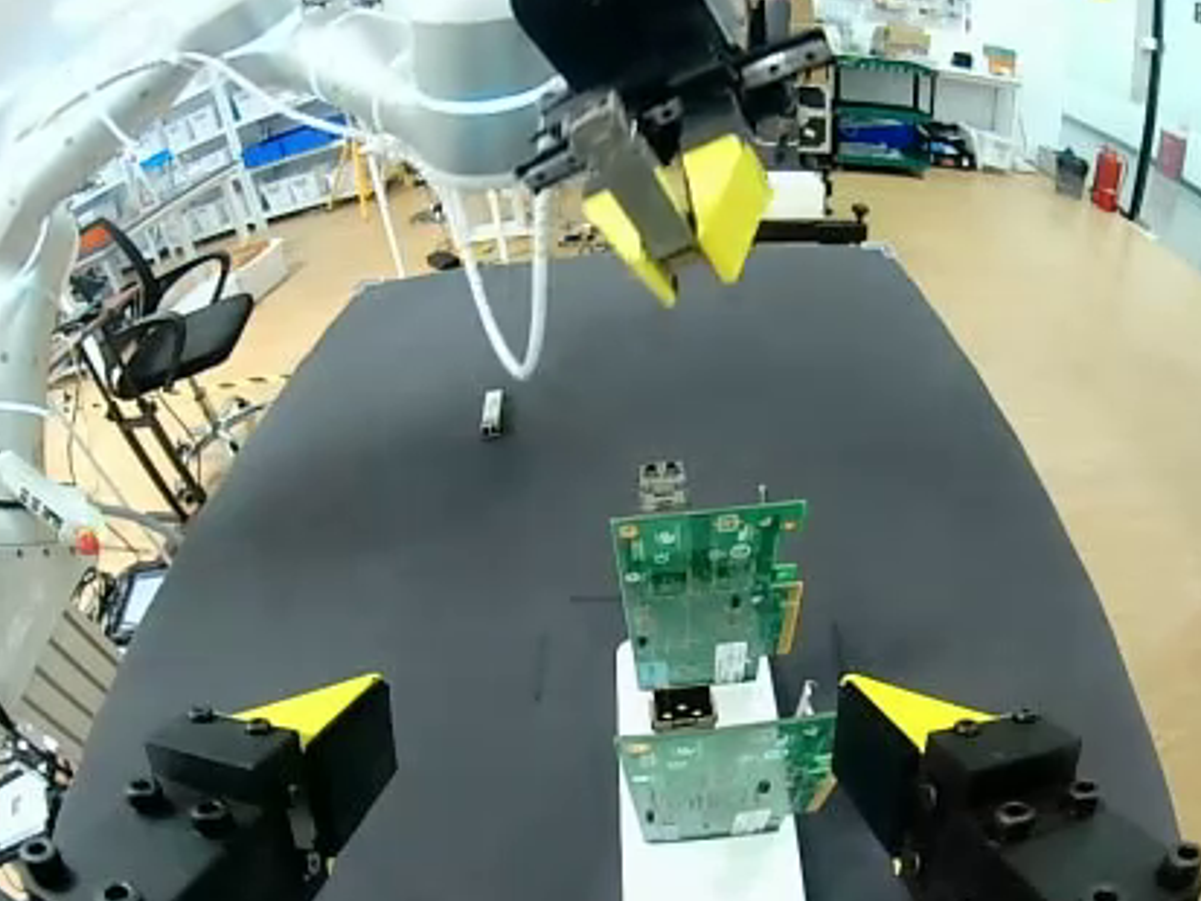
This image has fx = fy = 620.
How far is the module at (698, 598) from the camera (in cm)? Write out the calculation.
Actual span ≈ 6.7 cm
Edges: (624, 605), (800, 589)
Apparent span = √((800 - 624)² + (605 - 589)²) = 177 px
Distance from the camera = focal length × actual span / apparent span = 620 × 6.7 / 177 = 23.5 cm
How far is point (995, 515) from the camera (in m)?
0.36
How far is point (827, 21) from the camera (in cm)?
299.0
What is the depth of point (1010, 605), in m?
0.31
